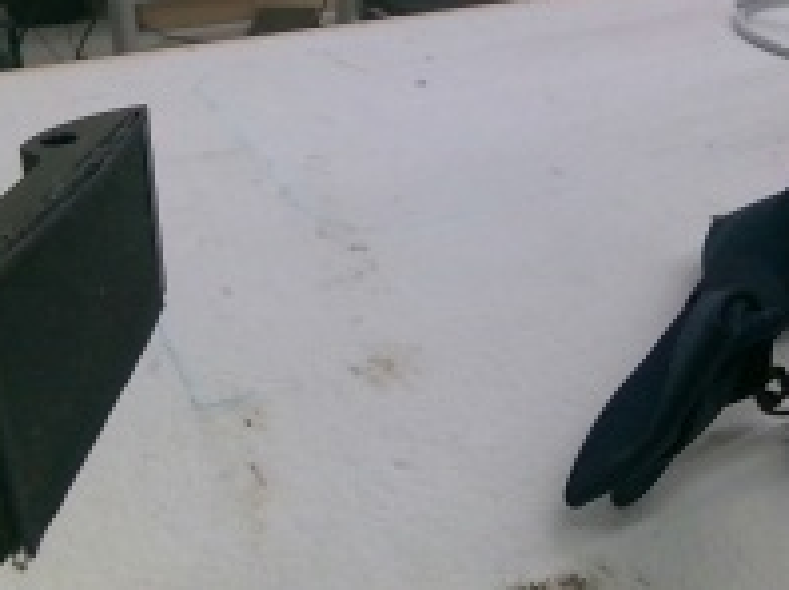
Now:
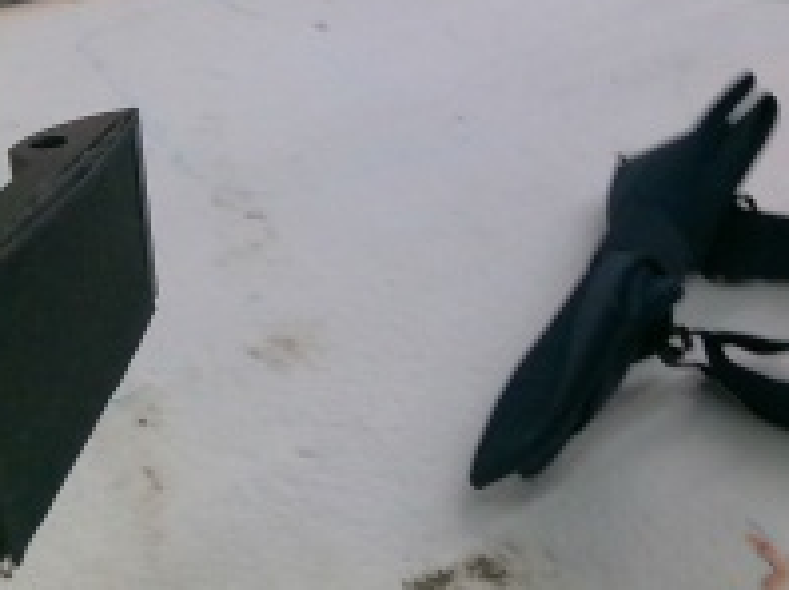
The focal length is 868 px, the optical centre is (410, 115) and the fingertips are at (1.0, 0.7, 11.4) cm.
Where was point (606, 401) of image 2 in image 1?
[702, 430]
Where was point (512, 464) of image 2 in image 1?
[605, 485]
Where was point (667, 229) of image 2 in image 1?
[765, 273]
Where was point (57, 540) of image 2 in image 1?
[168, 521]
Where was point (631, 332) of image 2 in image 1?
[728, 360]
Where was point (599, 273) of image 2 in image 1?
[695, 309]
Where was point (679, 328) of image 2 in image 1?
[777, 370]
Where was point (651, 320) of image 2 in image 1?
[749, 350]
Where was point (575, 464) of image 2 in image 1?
[669, 497]
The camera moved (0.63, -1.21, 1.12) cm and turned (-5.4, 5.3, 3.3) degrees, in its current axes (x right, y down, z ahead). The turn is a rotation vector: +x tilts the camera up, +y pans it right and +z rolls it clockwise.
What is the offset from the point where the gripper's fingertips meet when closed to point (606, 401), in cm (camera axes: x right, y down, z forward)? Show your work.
In image 1: (702, 430)
Lens distortion: small
With the camera's turn undone = (702, 430) rotated by (5.4, -5.3, -3.3) degrees = (623, 319)
Shift in y = 319 - 401 = -82 px
Pixels from centre = 319 - 115 = 204 px
Depth = (focal length * move down - pixels from centre * move ahead) / shift = (868 * (-1.21) - 204 * 1.12) / (-82) = (-1050.28 - 228.48) / (-82) = -1278.76 / (-82) = 15.6 cm
Right of the camera = (x - centre x) * depth / focal length = (606 - 410) * 15.6 / 868 = 3.5 cm
Down from the camera = (y - centre y) * depth / focal length = (401 - 115) * 15.6 / 868 = 5.1 cm
Offset = (right, down, depth) - fingertips = (3.5, 5.1, 15.6) - (1.0, 0.7, 11.4) = (2.5, 4.4, 4.2) cm
Between the fingers? no
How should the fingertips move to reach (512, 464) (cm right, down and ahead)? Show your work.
In image 1: (605, 485)
Lens distortion: small
With the camera's turn undone = (605, 485) rotated by (5.4, -5.3, -3.3) degrees = (535, 378)
Shift in y = 378 - 464 = -86 px
Pixels from centre = 378 - 115 = 263 px
Depth = (focal length * move down - pixels from centre * move ahead) / shift = (868 * (-1.21) - 263 * 1.12) / (-86) = (-1050.28 - 294.56) / (-86) = -1344.84 / (-86) = 15.6 cm
Right of the camera = (x - centre x) * depth / focal length = (512 - 410) * 15.6 / 868 = 1.8 cm
Down from the camera = (y - centre y) * depth / focal length = (464 - 115) * 15.6 / 868 = 6.3 cm
Offset = (right, down, depth) - fingertips = (1.8, 6.3, 15.6) - (1.0, 0.7, 11.4) = (0.8, 5.6, 4.2) cm
Between the fingers? no
